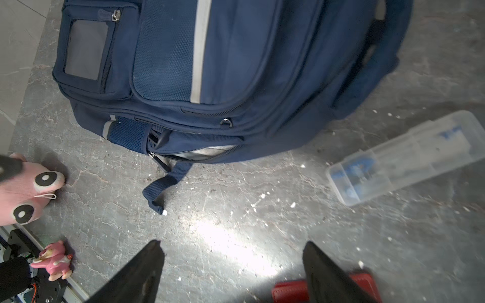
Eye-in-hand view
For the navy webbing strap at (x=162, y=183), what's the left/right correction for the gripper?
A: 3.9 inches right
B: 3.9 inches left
B
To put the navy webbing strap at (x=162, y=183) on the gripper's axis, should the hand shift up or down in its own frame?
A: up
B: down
B
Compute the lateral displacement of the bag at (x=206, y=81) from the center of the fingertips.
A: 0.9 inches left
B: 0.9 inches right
A
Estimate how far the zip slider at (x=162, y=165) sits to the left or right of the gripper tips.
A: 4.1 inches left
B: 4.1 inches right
A
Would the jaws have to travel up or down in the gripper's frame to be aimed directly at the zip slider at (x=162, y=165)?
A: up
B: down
B
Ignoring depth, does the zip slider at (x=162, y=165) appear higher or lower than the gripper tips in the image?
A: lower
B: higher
B
